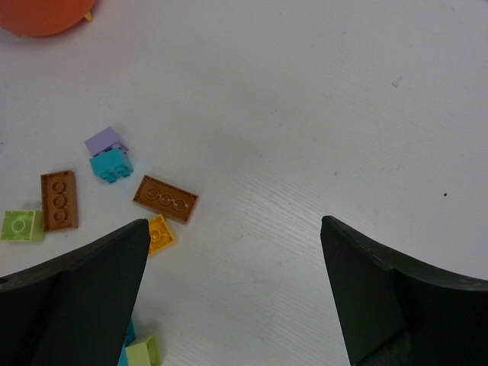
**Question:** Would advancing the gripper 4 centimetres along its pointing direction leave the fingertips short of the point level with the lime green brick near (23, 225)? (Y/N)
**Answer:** Y

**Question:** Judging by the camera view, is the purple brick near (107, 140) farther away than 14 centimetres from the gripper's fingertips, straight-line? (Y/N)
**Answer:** Y

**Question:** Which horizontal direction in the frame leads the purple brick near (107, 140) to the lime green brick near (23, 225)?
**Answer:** Left

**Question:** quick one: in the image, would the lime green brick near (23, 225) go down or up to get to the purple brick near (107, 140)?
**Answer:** Up

